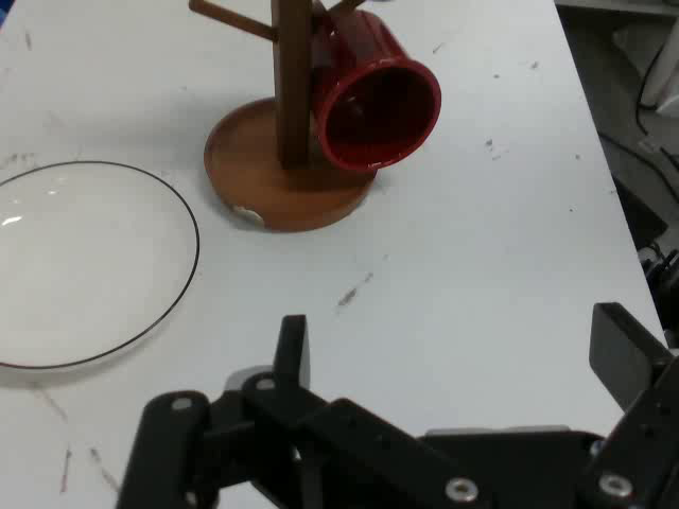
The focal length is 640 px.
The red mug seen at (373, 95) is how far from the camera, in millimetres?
approximately 541 millimetres
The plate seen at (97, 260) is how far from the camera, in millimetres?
approximately 481 millimetres
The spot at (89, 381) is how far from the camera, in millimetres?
approximately 430 millimetres
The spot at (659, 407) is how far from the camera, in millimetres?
approximately 114 millimetres
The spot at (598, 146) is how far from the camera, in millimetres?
approximately 598 millimetres
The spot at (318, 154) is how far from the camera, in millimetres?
approximately 539 millimetres
